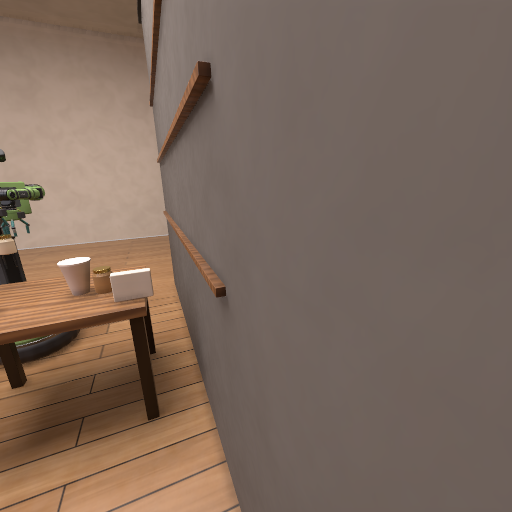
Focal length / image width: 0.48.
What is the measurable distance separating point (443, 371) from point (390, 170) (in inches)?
5.81

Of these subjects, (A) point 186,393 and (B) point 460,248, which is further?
(A) point 186,393

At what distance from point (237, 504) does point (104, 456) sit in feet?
2.19

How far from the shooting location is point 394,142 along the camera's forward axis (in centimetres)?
18.9

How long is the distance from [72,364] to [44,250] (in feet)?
15.35

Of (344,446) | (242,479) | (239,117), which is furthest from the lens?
(242,479)

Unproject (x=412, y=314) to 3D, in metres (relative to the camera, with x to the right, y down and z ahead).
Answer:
(0.118, 0.044, 0.194)

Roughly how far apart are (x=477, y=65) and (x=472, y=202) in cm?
7.2

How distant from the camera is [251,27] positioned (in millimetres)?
376

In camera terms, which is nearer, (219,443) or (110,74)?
(219,443)

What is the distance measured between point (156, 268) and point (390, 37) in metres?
4.09

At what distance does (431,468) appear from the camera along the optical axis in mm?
196

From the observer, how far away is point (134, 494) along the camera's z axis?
41.57 inches

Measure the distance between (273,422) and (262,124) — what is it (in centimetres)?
54.4

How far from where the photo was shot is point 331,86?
241 mm

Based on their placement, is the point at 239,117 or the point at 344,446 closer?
the point at 344,446

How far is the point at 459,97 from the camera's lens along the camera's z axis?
0.483ft

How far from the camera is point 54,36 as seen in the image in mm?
4920

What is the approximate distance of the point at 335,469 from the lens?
1.058ft

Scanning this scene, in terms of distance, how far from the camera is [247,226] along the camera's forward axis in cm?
50.3

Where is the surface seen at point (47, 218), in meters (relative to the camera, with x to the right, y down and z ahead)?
(-4.499, -0.809, 5.562)

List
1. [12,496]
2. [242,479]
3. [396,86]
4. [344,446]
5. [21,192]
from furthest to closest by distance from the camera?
[21,192] → [12,496] → [242,479] → [344,446] → [396,86]

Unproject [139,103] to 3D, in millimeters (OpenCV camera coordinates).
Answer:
(-2570, -3365, 5687)
